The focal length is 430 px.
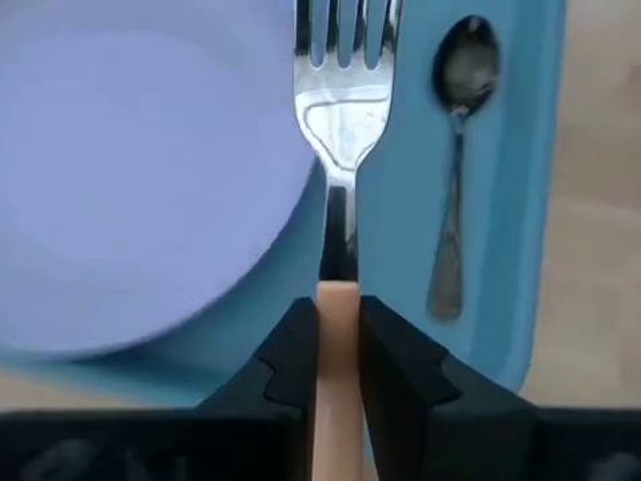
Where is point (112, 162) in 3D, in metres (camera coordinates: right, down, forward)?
(-0.130, -0.049, 0.264)

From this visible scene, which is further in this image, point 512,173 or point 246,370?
point 512,173

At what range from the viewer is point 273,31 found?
273mm

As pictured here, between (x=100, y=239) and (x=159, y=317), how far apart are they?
0.213 ft

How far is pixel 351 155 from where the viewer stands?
0.342 ft

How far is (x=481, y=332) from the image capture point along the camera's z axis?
225 millimetres

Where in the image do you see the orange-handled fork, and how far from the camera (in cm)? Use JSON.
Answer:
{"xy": [343, 80], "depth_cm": 10.6}

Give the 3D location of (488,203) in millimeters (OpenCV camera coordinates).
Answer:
(96, -21, 252)

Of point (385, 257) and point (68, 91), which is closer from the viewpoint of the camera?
point (385, 257)

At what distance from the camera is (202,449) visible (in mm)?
34

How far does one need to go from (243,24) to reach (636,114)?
25.3 centimetres

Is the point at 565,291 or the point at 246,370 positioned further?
the point at 565,291

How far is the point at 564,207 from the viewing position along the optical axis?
0.255m

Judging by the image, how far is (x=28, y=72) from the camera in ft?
0.894

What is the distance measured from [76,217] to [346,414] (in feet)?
0.751

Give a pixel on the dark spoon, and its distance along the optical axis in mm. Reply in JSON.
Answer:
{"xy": [466, 67], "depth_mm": 266}

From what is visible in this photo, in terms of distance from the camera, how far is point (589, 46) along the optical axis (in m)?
0.284

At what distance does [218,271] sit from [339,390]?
0.152 metres

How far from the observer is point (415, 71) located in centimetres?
27.8
